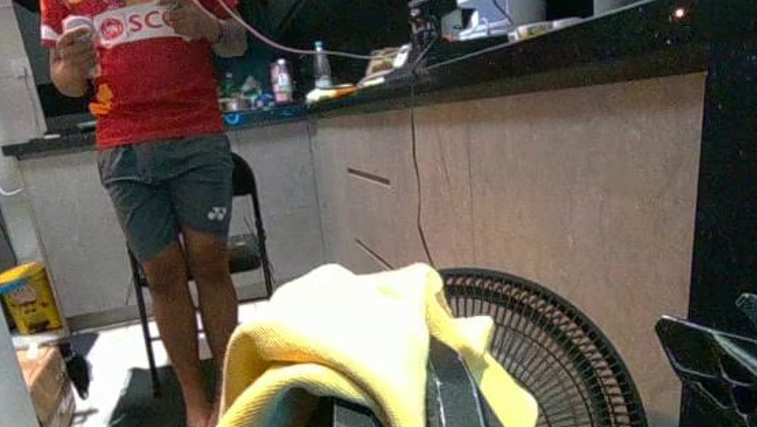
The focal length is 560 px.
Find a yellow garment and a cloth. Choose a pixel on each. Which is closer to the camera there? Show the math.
Yellow garment: at (342, 334), depth: about 8.4 cm
Cloth: at (166, 186), depth: about 140.1 cm
Compare the depths: 8.4 < 140.1
Closer to the camera: yellow garment
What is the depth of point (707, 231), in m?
0.477
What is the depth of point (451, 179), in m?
1.085
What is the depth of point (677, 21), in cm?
47.4
